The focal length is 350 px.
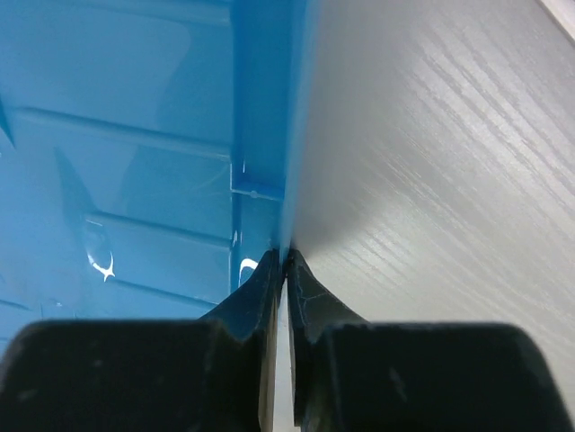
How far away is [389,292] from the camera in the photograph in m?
0.151

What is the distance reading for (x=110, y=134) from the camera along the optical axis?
12.3 centimetres

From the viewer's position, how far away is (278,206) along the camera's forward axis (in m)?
0.129

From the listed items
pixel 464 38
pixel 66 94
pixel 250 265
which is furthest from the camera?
pixel 250 265

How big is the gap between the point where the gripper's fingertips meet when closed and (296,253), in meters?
0.015

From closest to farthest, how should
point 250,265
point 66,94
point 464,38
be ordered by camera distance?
1. point 464,38
2. point 66,94
3. point 250,265

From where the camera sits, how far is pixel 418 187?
12.1cm

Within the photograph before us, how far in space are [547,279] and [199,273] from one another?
0.139 meters

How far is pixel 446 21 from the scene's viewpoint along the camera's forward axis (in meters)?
0.093

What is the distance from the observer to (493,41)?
0.307ft

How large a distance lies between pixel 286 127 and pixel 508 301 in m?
0.114

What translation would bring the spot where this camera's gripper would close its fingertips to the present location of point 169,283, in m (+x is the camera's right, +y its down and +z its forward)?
(-0.053, 0.014, 0.012)

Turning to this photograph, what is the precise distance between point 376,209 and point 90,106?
106 mm

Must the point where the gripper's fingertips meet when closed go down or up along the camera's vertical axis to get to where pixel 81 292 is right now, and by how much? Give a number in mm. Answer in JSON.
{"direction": "down", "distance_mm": 21}

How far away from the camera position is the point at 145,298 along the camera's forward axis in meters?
0.171

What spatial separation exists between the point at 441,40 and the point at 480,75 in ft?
0.050

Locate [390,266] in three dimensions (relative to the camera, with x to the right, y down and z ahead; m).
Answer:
(0.042, 0.020, 0.142)

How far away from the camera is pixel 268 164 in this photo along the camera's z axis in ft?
0.396

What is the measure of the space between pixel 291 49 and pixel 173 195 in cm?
6.8

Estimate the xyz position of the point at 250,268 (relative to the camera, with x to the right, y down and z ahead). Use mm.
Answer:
(-16, 22, 148)

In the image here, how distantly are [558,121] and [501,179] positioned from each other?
2.2 cm

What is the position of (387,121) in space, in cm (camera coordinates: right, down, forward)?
(3.2, -3.0, 11.1)

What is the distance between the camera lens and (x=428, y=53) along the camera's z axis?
0.098 m

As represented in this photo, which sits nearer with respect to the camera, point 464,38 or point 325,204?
point 464,38

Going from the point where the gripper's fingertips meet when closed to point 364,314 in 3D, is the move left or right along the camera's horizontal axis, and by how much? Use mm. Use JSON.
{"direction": "right", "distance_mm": 37}

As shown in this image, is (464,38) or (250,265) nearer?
(464,38)
